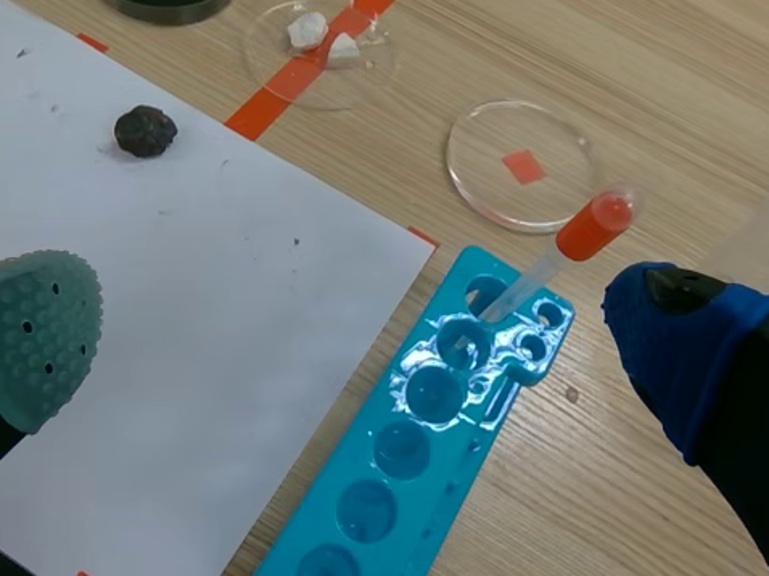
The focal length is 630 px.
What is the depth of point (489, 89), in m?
0.397
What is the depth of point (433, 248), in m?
0.333
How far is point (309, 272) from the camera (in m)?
0.313
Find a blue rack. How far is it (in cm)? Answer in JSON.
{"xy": [420, 448], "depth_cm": 26.7}
